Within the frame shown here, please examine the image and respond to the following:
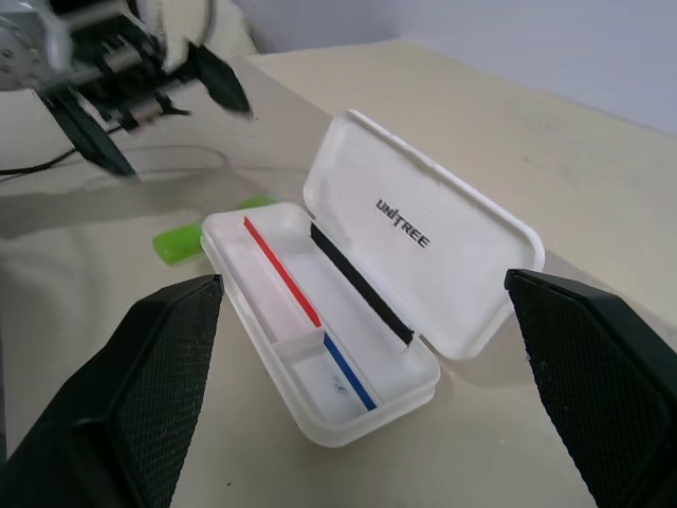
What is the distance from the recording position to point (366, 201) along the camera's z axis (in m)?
0.272

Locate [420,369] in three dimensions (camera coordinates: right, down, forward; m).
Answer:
(0.051, 0.069, 0.243)

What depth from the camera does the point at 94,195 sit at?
0.365m

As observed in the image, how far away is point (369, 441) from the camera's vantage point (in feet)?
0.702

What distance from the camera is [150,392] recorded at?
0.064m

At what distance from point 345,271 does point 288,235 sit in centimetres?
6.1

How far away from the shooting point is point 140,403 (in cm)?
6.1

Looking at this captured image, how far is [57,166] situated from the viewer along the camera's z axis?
1.303ft

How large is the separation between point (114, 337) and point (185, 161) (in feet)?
1.259

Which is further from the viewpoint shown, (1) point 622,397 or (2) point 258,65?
(2) point 258,65

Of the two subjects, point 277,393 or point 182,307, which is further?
point 277,393

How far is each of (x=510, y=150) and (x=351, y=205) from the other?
0.320 meters

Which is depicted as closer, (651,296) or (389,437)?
(389,437)

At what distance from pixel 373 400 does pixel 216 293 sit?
15.7 centimetres

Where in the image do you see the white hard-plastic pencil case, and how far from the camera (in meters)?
(424, 243), 0.242 meters

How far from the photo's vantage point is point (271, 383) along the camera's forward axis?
238 millimetres

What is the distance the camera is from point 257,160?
1.416ft

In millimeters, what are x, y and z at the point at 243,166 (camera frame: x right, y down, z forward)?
(-91, -87, 420)
